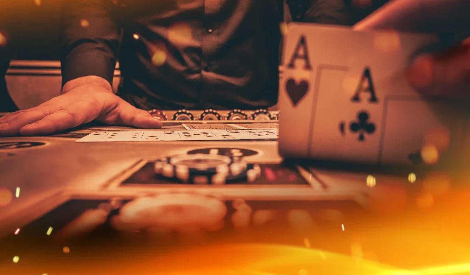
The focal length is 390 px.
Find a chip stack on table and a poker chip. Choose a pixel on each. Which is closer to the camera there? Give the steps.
Chip stack on table: at (207, 169), depth ≈ 17.6 cm
Poker chip: at (171, 212), depth ≈ 14.9 cm
Comparison: 14.9 < 17.6
Answer: poker chip
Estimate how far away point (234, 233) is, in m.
0.138
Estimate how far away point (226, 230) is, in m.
0.139
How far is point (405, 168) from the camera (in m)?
0.199
